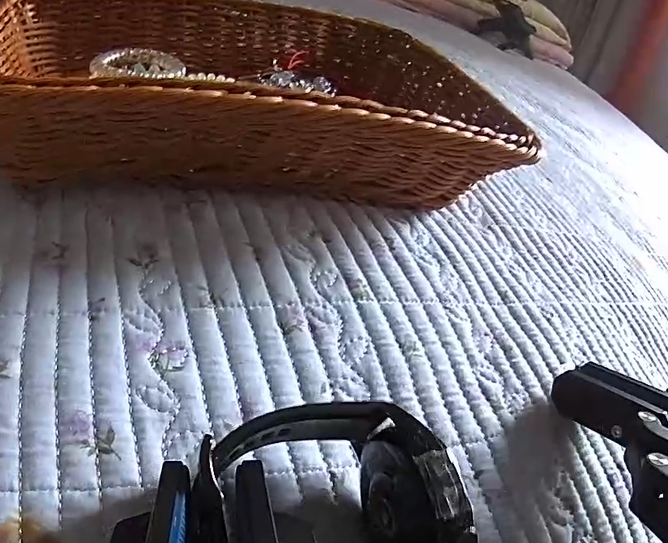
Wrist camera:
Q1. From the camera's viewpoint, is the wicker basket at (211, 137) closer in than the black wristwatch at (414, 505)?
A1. Nope.

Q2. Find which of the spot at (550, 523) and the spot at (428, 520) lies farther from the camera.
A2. spot at (550, 523)

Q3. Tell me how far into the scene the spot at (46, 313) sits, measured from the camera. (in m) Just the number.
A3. 0.148

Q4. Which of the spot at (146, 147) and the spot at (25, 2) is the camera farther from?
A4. spot at (25, 2)

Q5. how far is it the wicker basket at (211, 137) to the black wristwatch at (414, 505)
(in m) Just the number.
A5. 0.150

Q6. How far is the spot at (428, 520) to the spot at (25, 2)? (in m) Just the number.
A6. 0.335

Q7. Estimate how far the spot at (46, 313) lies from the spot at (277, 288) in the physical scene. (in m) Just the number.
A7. 0.086

